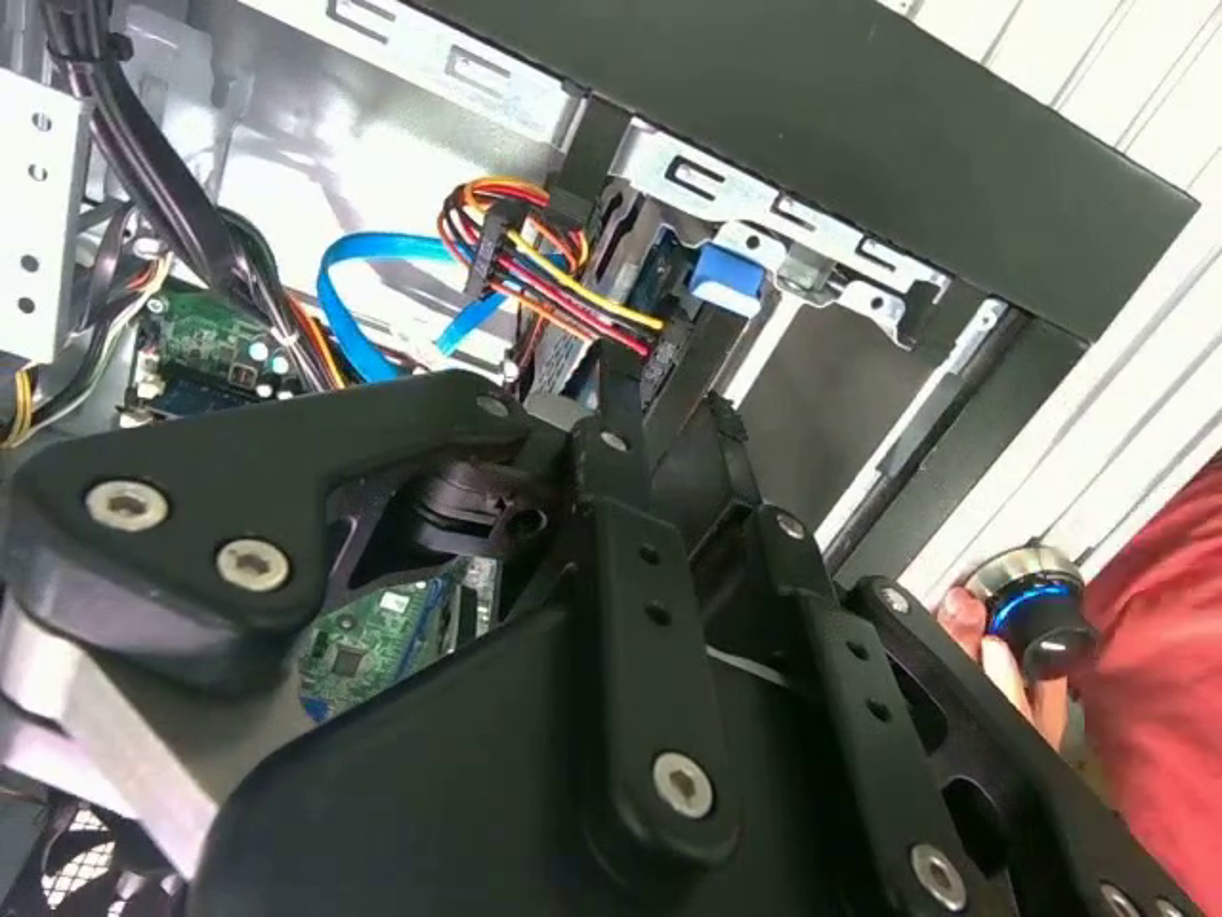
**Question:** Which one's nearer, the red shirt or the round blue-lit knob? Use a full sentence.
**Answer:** Between the round blue-lit knob and the red shirt, the nearer to the camera turns out to be the round blue-lit knob.

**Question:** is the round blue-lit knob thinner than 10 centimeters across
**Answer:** yes

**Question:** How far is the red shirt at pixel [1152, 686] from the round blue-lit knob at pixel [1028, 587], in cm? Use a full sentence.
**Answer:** The estimated distance from the round blue-lit knob at pixel [1028, 587] to the red shirt at pixel [1152, 686] is 32.0 centimeters.

